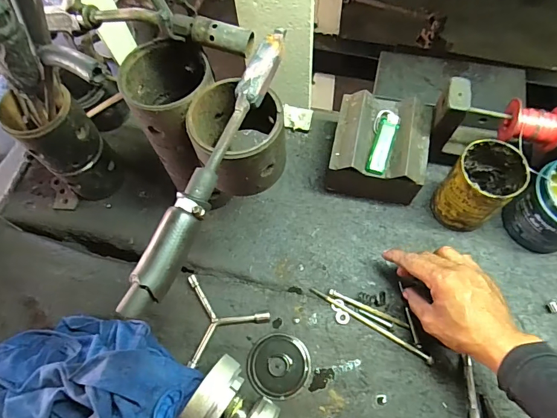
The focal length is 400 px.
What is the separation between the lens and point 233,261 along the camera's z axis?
54.5 cm

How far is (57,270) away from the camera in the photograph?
0.564 meters

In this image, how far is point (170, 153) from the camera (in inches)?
17.22

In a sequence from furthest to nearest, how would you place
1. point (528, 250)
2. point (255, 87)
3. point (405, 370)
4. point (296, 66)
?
1. point (296, 66)
2. point (528, 250)
3. point (405, 370)
4. point (255, 87)

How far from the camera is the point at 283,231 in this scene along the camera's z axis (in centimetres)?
55.5

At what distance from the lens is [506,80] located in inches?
32.99

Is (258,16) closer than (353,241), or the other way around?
(353,241)

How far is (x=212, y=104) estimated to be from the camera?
0.390 m

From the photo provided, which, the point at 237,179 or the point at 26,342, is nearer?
the point at 237,179

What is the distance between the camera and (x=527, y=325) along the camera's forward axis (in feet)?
1.605

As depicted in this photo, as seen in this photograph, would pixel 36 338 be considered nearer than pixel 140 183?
Yes

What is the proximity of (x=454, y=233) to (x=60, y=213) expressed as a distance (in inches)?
22.34

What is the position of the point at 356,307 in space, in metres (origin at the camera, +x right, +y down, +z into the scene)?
(0.099, 0.125, 0.506)

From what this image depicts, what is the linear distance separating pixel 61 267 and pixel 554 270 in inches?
26.43

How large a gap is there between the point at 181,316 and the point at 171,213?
257 millimetres

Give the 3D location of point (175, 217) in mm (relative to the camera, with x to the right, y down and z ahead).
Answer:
(-80, 6, 311)

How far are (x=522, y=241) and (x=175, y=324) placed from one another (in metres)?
0.467

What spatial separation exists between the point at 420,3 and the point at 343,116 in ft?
5.917

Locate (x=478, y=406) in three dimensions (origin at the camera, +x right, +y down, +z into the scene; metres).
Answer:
(0.225, 0.222, 0.449)

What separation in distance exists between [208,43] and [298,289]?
1.035ft

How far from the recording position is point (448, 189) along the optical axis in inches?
19.57

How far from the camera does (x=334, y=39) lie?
3.339ft

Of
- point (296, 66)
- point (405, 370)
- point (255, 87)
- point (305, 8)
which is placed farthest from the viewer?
point (296, 66)
